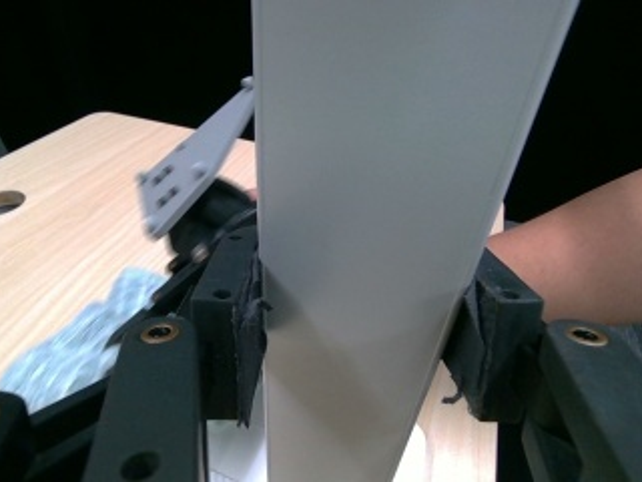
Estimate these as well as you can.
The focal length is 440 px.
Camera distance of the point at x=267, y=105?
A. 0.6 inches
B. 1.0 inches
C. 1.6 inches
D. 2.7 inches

D

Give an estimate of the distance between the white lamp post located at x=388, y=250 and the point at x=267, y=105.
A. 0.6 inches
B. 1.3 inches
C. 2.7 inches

B

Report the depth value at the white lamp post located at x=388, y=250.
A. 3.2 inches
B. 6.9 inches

A

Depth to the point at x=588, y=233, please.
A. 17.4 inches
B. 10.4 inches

B

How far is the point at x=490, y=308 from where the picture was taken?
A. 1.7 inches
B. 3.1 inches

B

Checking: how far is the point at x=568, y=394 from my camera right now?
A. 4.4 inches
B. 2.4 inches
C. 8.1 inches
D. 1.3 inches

B

